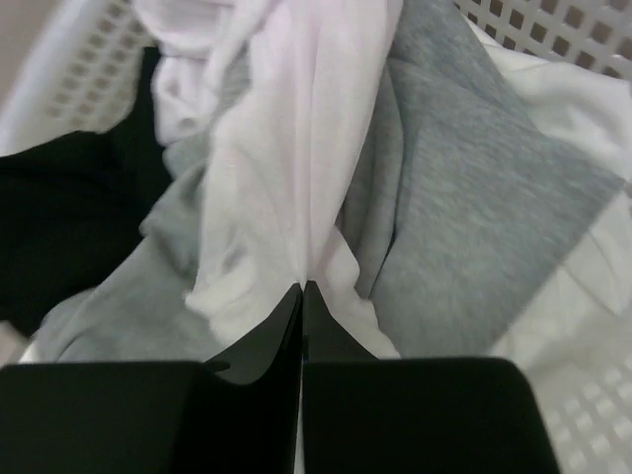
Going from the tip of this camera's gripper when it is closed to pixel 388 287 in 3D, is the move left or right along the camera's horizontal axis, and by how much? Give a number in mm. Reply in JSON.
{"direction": "right", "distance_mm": 38}

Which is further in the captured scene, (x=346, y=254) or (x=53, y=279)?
(x=53, y=279)

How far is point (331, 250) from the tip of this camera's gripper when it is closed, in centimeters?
2.2

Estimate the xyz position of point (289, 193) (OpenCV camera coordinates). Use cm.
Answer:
(-1.1, -1.8, 15.1)

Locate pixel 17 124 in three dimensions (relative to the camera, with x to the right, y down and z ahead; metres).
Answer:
(-0.174, -0.067, 0.222)

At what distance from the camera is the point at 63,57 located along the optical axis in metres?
0.219

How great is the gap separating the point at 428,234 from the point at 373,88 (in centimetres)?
6.7

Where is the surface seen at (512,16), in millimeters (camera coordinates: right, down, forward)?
(75, -87, 148)

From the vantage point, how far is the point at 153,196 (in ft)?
0.716

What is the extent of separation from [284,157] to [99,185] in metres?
0.134

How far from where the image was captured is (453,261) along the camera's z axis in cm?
16.8

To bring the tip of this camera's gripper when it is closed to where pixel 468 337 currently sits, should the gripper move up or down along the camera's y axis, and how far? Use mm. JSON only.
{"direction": "down", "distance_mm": 23}

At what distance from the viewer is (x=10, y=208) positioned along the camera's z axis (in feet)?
0.649

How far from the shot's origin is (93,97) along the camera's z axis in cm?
23.7

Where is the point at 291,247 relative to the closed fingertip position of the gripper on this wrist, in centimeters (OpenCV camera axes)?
(-0.5, -1.7, 0.1)

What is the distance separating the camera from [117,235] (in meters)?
0.204

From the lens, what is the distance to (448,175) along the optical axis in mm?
168

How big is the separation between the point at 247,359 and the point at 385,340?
4.44 inches

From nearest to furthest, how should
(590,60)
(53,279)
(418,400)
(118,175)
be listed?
(418,400), (590,60), (53,279), (118,175)

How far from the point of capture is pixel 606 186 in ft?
0.482

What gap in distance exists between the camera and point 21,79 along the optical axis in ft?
0.704

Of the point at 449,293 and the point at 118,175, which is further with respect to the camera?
the point at 118,175

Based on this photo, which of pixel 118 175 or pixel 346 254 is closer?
pixel 346 254

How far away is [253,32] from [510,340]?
17.8 centimetres

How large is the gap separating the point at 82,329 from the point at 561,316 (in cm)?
20.5

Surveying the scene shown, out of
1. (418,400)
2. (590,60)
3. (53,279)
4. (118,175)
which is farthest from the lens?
(118,175)

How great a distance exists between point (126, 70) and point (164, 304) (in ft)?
0.505
